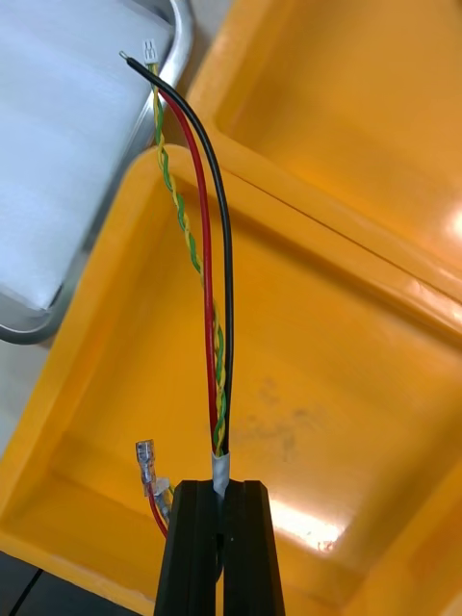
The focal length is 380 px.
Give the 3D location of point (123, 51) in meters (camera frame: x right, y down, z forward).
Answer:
(-0.064, -0.166, 0.243)

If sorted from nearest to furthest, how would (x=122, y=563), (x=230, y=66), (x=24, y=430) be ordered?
(x=230, y=66) → (x=24, y=430) → (x=122, y=563)

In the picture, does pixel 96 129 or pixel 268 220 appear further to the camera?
pixel 96 129

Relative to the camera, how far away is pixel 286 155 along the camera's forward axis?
0.260 m

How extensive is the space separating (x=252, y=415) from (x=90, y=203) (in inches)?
8.01

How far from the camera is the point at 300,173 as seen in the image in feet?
0.862

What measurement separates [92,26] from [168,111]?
0.069 meters

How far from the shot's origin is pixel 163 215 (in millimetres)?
264

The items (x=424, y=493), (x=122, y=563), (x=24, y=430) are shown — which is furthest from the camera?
(x=424, y=493)

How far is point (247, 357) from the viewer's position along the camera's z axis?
296mm

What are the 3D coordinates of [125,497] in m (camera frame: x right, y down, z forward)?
(-0.085, 0.166, 0.331)

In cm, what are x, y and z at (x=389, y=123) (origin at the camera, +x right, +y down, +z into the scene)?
(11.2, -12.4, 25.3)

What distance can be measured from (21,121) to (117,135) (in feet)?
0.223

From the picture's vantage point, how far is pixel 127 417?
0.312 m

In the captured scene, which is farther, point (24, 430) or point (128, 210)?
point (24, 430)

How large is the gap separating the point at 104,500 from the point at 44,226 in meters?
0.235

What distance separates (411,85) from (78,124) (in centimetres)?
22.4

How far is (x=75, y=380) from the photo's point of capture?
0.276 m

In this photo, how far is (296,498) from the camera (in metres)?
0.325

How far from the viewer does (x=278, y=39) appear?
0.799 ft

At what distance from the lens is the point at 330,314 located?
28.5 centimetres

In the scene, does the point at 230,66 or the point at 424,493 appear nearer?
the point at 230,66

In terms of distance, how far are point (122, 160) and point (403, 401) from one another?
0.279 m
